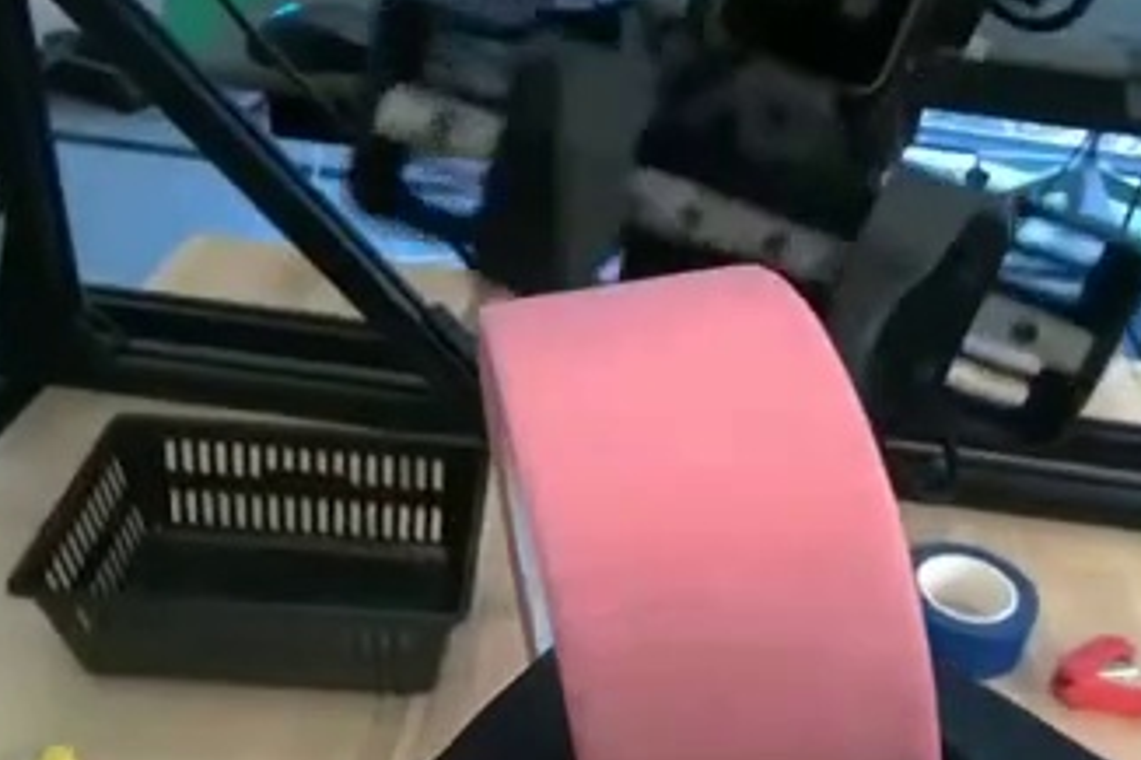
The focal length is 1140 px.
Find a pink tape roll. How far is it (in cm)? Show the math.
Position in the image: (708, 600)
Edge pixels: (557, 657), (913, 581)
Apparent span = √((913 − 557)² + (657 − 581)²) = 364 px
Physical span ≈ 2.6 cm
Distance = focal length × physical span ÷ apparent span = 1140 × 2.6 ÷ 364 = 8.1 cm
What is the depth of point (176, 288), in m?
0.648
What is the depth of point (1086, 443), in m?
0.616
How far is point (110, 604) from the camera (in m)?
0.394
